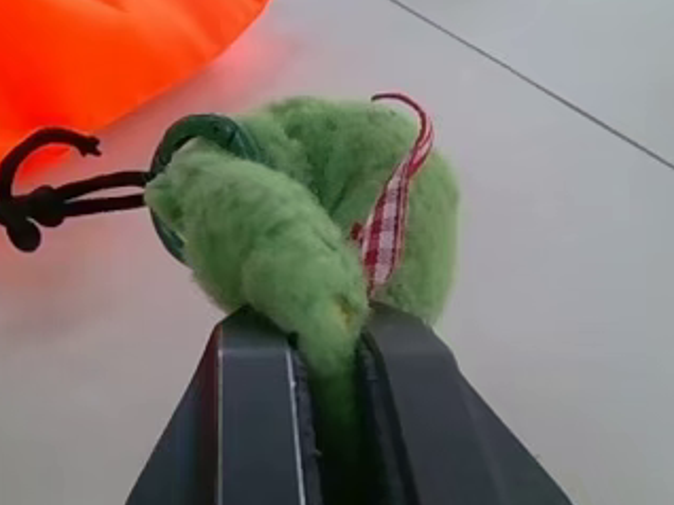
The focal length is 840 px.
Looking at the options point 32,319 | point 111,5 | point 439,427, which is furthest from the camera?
point 111,5

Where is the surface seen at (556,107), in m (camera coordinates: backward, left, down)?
(-0.324, -0.080, -0.054)

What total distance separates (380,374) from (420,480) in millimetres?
12

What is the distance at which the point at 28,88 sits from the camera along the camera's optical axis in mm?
226

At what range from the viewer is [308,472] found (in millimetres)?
64

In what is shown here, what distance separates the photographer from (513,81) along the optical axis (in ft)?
1.099

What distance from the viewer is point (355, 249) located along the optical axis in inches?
3.80

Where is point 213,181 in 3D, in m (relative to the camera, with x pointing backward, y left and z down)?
(-0.099, 0.015, -0.008)

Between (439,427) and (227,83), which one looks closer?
(439,427)

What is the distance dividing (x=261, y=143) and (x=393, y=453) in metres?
0.058

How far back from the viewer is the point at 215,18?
0.946 ft

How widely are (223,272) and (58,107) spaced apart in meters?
0.160

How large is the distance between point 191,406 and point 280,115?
0.060 meters

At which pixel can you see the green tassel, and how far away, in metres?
[308, 213], 0.092 metres

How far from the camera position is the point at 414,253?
0.342 ft

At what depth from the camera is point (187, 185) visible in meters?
0.103

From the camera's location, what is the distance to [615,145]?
31.0 cm

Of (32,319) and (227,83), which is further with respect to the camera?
(227,83)
